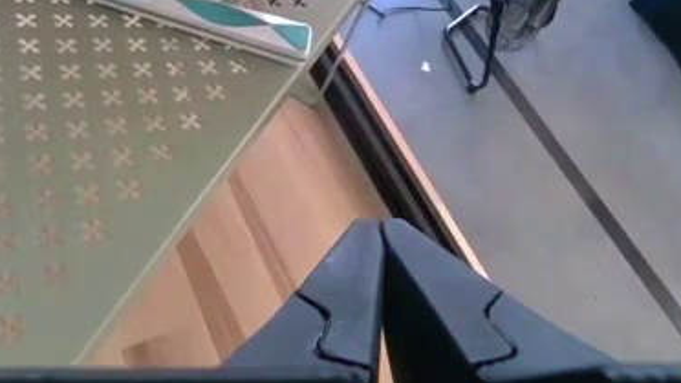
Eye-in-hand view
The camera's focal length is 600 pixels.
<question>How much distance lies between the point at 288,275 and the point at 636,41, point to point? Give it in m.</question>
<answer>About 2.54 m apart.</answer>
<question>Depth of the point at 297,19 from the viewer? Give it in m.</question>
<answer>Around 0.23 m.</answer>
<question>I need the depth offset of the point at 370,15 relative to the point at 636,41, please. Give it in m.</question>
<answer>Just about -0.57 m.</answer>
